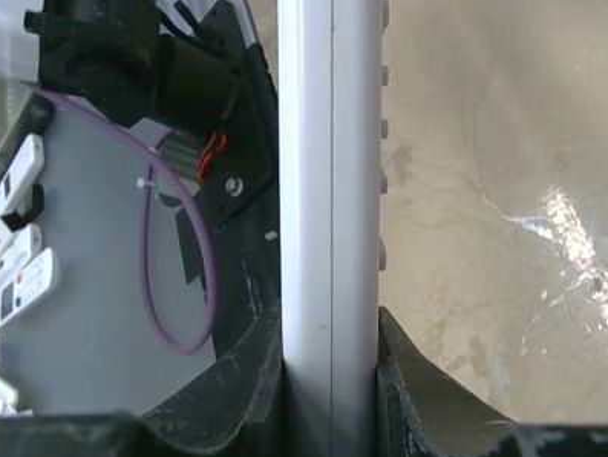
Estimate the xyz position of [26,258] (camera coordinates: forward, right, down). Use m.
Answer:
(0.672, -0.302, 0.033)

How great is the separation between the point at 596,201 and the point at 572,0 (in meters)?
0.102

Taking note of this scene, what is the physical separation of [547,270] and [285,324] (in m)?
0.194

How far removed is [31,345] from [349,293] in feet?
2.128

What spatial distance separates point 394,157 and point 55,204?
1.605 feet

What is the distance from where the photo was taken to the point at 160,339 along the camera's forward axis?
47.2 cm

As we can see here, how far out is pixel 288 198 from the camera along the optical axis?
9.7 centimetres

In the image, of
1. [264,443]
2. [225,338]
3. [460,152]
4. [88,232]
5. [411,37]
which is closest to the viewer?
[264,443]

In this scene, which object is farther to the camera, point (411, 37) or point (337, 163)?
point (411, 37)

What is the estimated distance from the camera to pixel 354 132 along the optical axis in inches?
3.69

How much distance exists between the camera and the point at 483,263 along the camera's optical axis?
11.26 inches

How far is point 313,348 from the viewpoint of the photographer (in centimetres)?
9.9

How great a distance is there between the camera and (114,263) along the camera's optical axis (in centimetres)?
55.9

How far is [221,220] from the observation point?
1.435 ft

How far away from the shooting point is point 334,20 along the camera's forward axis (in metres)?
0.090

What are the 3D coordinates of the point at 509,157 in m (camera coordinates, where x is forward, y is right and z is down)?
(0.288, 0.100, -0.035)

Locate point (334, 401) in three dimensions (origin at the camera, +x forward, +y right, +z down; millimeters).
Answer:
(101, 5, 29)

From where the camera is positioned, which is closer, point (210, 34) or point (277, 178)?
point (277, 178)

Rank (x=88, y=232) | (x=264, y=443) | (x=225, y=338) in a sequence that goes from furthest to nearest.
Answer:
(x=88, y=232), (x=225, y=338), (x=264, y=443)

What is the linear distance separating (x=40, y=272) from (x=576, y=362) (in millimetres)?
546

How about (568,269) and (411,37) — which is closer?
(568,269)

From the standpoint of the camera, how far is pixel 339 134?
0.094 metres

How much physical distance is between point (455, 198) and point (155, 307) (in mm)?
279
